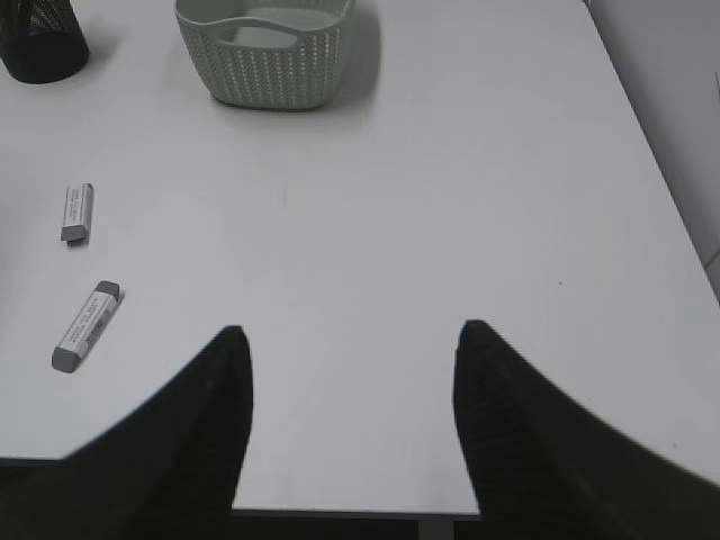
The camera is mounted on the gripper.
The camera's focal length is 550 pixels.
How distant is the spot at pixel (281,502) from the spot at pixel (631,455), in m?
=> That's roughly 0.274 m.
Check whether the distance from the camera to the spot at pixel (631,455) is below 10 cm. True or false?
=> True
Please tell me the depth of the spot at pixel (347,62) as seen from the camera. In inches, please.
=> That's 22.1 in.
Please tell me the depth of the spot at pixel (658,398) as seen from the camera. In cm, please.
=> I'd say 35.2 cm.
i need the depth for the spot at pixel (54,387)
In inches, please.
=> The depth is 13.6 in.
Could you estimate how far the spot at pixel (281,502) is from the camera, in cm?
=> 30.8 cm or so.
